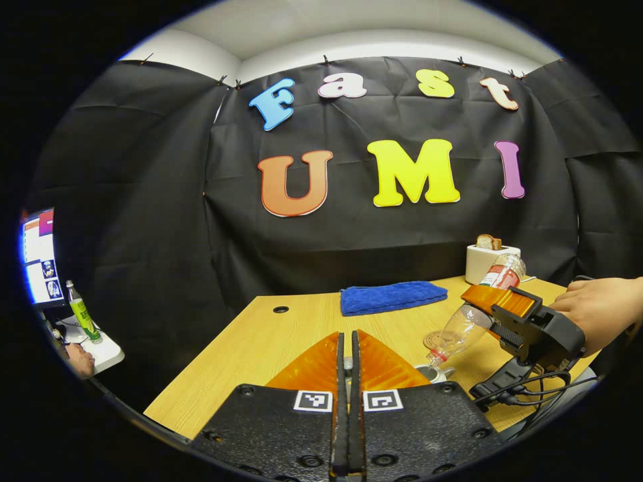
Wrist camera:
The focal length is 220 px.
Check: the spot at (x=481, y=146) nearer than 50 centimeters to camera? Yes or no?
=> no
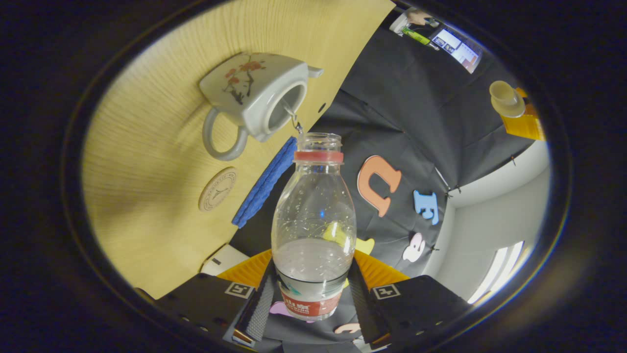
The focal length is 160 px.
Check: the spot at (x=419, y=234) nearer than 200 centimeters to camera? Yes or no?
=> yes
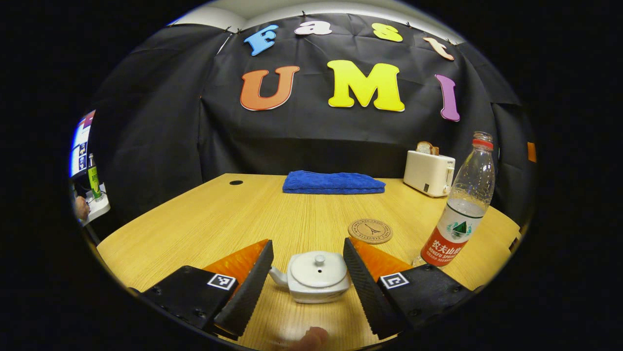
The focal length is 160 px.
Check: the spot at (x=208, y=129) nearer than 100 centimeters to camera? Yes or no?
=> yes
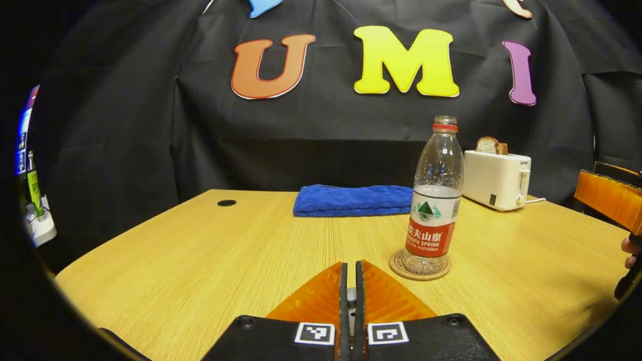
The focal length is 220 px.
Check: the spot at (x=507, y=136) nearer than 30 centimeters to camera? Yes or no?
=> no
